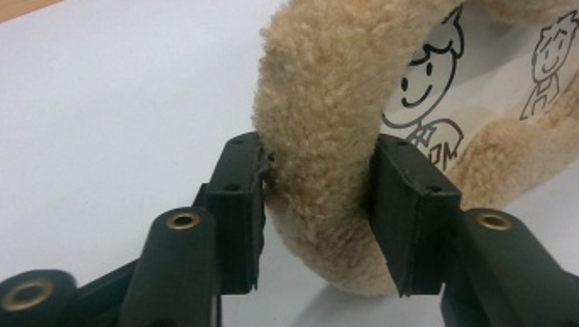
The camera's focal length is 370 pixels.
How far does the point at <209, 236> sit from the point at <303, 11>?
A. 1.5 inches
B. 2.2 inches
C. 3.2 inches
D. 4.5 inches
B
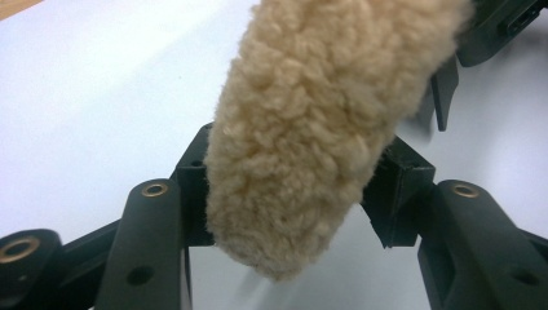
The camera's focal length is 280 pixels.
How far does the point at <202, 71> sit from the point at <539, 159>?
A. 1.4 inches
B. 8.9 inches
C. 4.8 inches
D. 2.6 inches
B
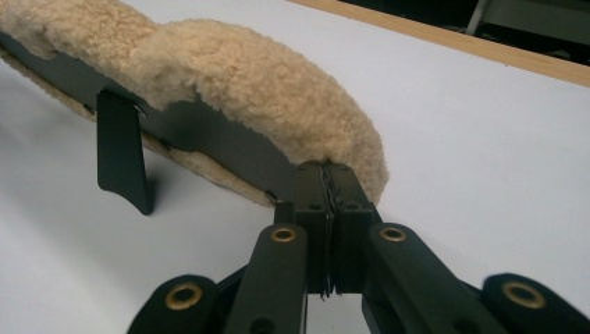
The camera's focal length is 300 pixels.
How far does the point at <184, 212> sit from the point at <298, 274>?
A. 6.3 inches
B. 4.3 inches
A
